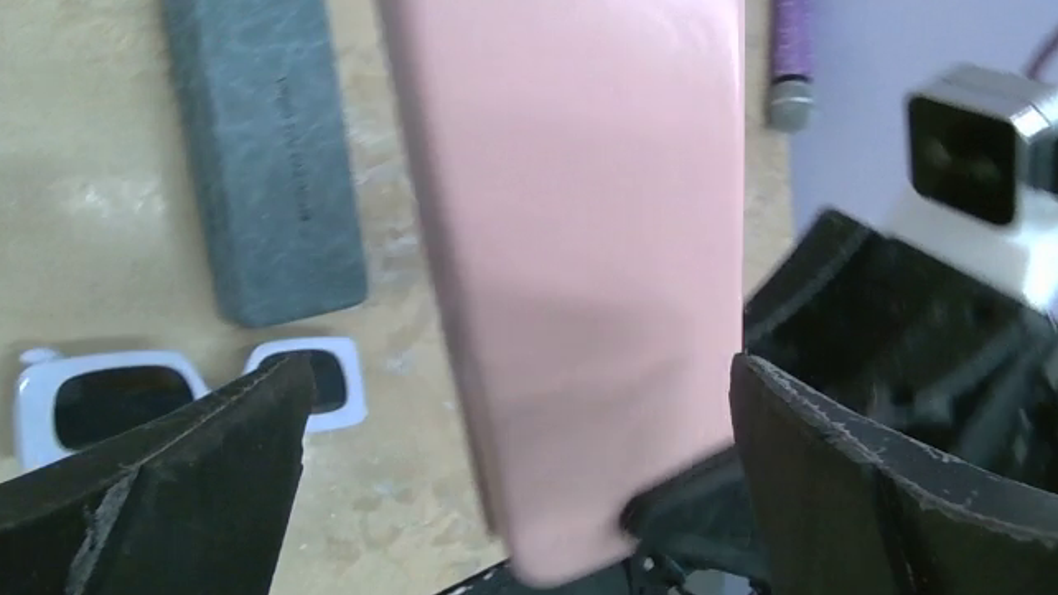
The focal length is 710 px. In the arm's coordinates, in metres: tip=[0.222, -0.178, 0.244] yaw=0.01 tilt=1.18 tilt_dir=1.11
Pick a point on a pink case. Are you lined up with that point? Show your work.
Pink case: pixel (566, 180)
Spot straight below the gripper: (520, 366)
Gap right in the image: about -0.009 m (as if seen from straight overhead; perspective puts the point's pixel right of the landing spot)
Gap up in the image: about 0.035 m
Image right, in the arm's axes = (cos(yaw), sin(yaw)) = (cos(0.01), sin(0.01)) = (1.000, 0.010)
Image up, in the arm's axes = (-sin(yaw), cos(yaw)) = (-0.010, 1.000)
Move = gap right * image right + gap up * image up = -0.009 * (1.000, 0.010) + 0.035 * (-0.010, 1.000) = (-0.009, 0.035) m
Target = tip + move = (0.222, -0.178) + (-0.009, 0.035) = (0.213, -0.143) m
Distance to move = sqrt((-0.009)^2 + 0.035^2) = 0.036 m
Lined up (within 0.02 m)? 0.036 >= 0.02, so no
